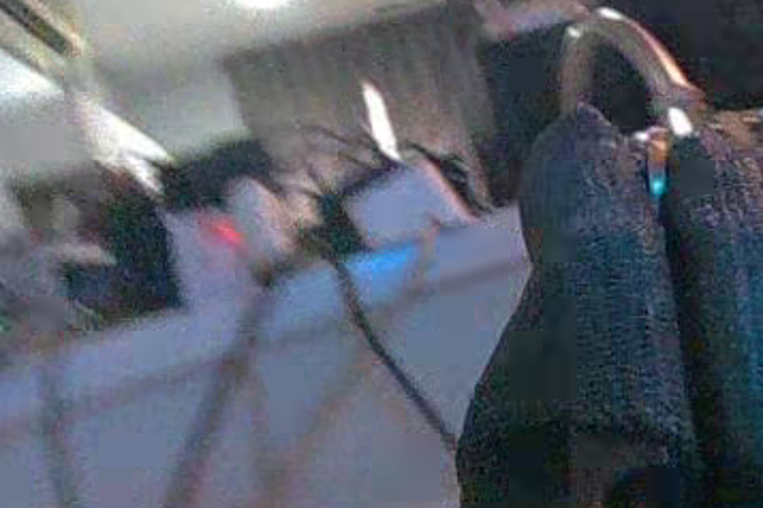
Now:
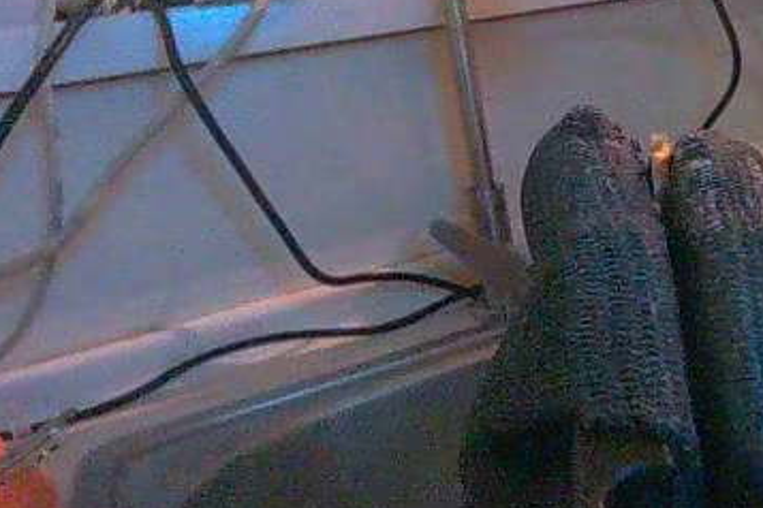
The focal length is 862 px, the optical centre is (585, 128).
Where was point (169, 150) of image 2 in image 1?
[359, 396]
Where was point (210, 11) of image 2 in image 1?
[382, 258]
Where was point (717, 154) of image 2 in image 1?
on the gripper
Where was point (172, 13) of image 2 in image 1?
[350, 264]
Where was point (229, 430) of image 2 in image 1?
out of view
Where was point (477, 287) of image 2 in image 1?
hidden
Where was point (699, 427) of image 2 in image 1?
on the gripper
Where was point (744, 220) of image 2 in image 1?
on the gripper
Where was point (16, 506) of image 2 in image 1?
out of view
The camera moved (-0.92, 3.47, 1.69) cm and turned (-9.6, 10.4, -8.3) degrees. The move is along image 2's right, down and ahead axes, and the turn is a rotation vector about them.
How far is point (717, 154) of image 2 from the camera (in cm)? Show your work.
Same point in image 1: it moves with the camera, so can't triangulate
Depth ≈ 9.2 cm
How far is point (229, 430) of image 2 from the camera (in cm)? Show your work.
Same point in image 1: out of view, so can't triangulate
Depth ≈ 45.3 cm
